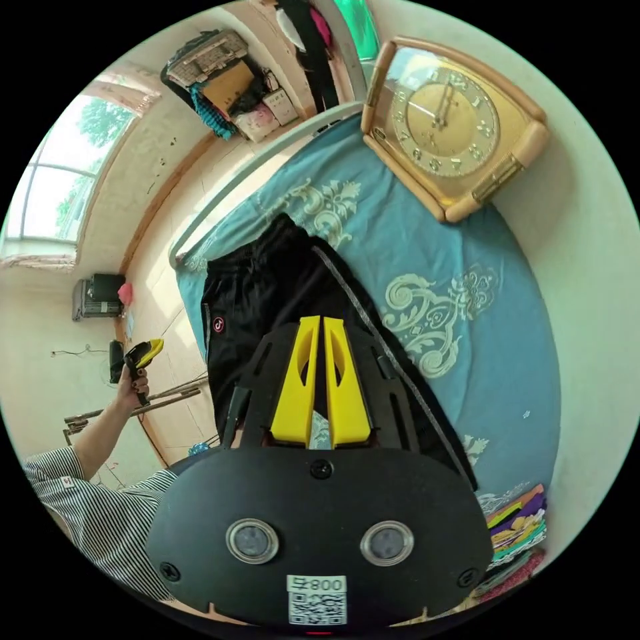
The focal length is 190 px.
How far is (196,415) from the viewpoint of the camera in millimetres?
1767

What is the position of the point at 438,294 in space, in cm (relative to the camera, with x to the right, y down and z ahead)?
(32.0, -8.5, 44.9)

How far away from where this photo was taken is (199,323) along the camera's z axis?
72.1 centimetres

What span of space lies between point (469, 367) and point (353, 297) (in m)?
0.396

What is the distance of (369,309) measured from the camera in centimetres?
50.9

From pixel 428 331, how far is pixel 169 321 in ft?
8.444

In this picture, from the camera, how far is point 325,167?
51.1 centimetres

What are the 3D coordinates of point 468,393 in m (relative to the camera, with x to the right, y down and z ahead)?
(0.434, 0.200, 0.428)

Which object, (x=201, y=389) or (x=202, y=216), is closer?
(x=202, y=216)

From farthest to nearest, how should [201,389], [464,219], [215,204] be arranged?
[201,389] → [215,204] → [464,219]

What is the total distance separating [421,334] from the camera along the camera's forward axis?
0.473m

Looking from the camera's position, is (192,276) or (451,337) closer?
(451,337)

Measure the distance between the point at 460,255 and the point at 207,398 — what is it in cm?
222.4

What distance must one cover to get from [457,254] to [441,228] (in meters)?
0.087

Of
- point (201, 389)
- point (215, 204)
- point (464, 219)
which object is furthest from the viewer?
point (201, 389)

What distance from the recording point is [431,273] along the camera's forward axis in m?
0.451

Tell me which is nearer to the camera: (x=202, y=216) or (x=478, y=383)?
(x=478, y=383)

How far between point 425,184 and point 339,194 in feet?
0.874

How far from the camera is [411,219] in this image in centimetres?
45.3

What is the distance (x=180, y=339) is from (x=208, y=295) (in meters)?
1.649

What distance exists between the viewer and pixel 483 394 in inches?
16.16

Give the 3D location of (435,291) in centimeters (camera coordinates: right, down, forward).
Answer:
(31.1, -9.4, 45.1)

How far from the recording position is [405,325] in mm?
487
